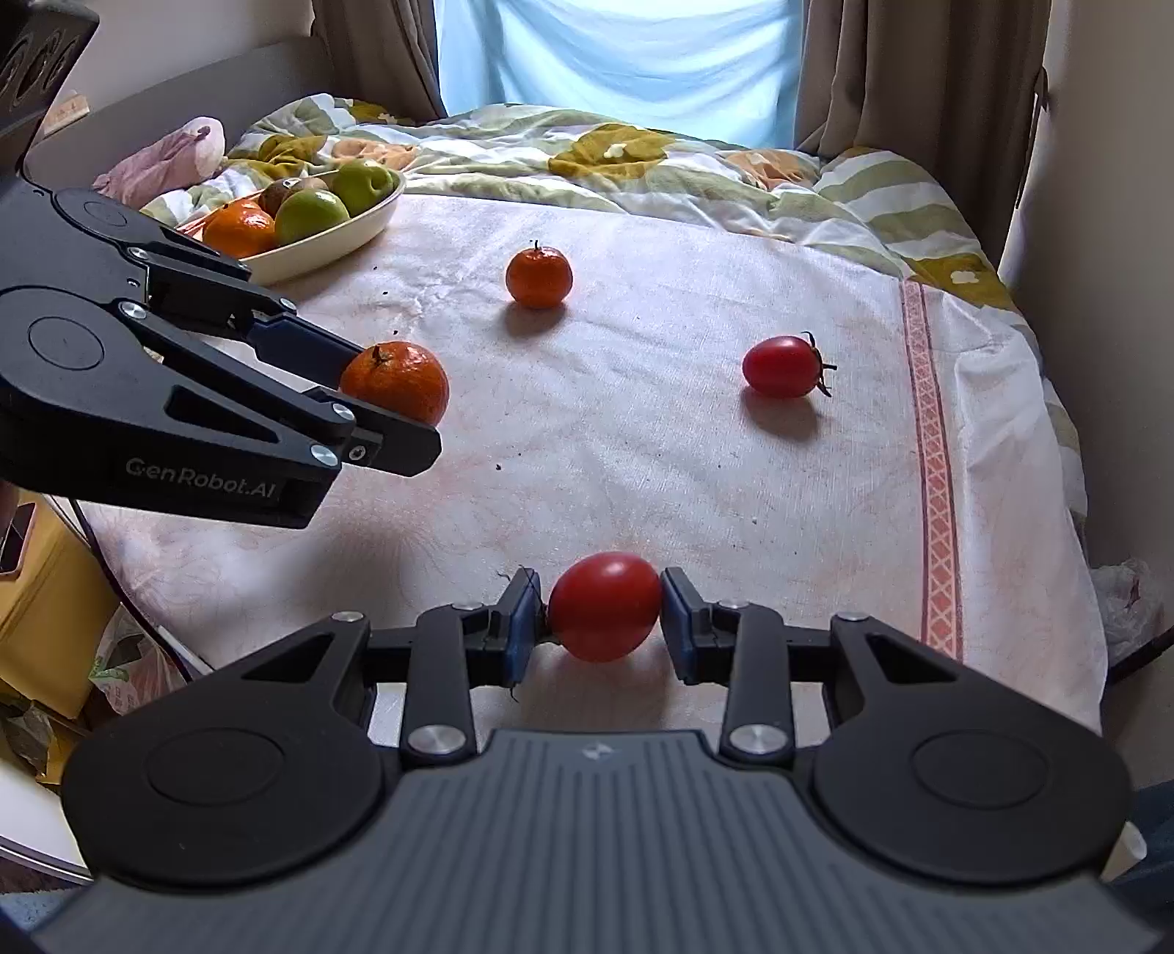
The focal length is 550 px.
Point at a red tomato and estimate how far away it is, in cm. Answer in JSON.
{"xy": [604, 606], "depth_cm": 12.6}
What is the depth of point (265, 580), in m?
0.173
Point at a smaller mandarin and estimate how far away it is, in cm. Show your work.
Pixel: (538, 276)
Opposite edges: (527, 308), (551, 247)
Apparent span = sqrt((551 - 527)**2 + (308 - 247)**2) = 66 px
Actual span ~ 3.6 cm
Distance = focal length * actual span / apparent span = 550 * 3.6 / 66 = 30.0 cm
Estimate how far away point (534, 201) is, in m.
0.863
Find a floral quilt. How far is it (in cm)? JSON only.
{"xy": [588, 158], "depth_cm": 97.7}
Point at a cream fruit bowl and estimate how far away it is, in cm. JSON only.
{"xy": [331, 239], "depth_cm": 32.2}
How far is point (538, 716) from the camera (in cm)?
14.6
